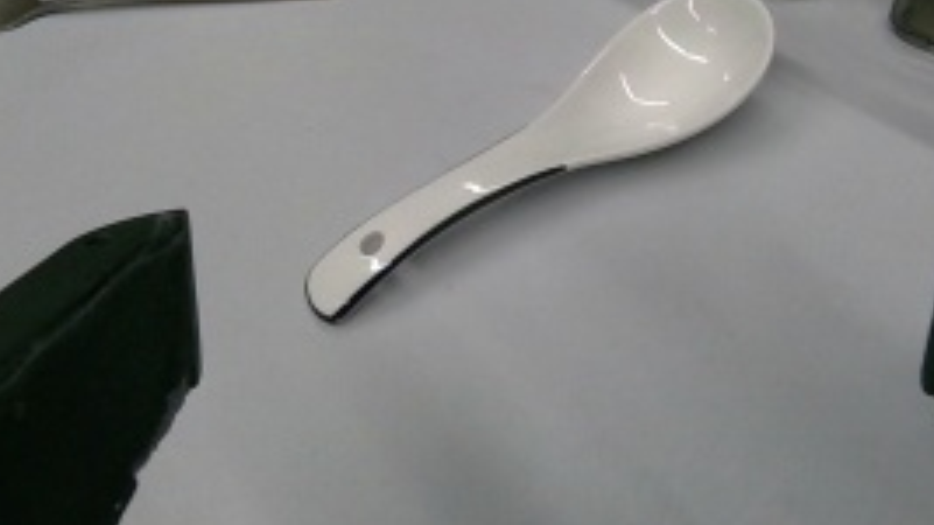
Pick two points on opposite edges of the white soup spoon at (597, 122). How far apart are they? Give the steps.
Physical span: about 13.2 cm
Endpoints: (316, 310), (764, 11)
Span in the image = sqrt((764 - 316)^2 + (310 - 11)^2) = 539 px
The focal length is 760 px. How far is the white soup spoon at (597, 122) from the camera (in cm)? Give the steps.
Distance = focal length * physical span / span in the image = 760 * 13.2 / 539 = 18.6 cm
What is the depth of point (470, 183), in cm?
18.6
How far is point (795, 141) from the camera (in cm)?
19.0
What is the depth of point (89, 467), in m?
0.07
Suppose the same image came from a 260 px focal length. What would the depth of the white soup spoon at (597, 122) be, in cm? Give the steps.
Distance = focal length * physical span / span in the image = 260 * 13.2 / 539 = 6.4 cm
